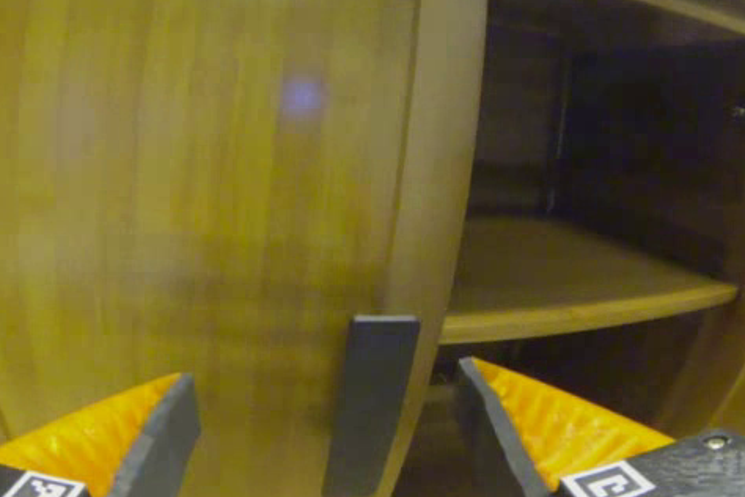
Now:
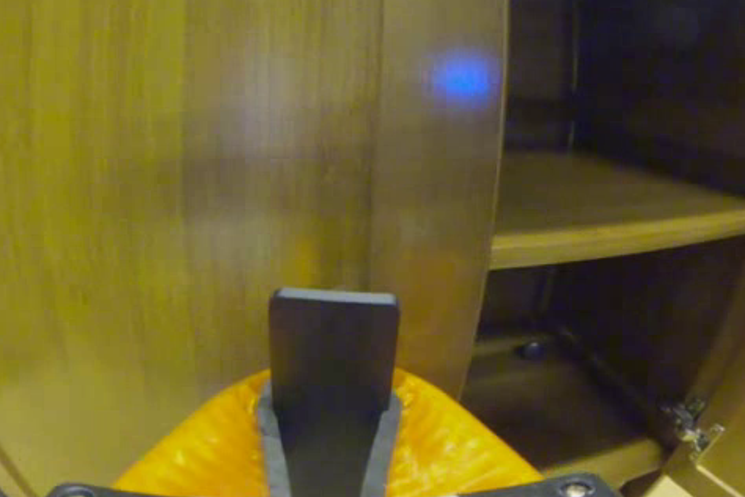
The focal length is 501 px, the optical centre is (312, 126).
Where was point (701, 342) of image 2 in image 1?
[654, 397]
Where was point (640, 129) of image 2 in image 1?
[614, 202]
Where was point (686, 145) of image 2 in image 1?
[654, 221]
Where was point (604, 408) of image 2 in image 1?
hidden
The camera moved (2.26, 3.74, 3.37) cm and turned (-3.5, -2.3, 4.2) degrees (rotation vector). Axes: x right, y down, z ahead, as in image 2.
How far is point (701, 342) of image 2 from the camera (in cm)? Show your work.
Match in image 1: (654, 397)
Lens distortion: too large to triangulate
Depth: about 30.0 cm
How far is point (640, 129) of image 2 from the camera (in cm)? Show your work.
Match in image 1: (614, 202)
Lens distortion: too large to triangulate
Depth: about 43.9 cm
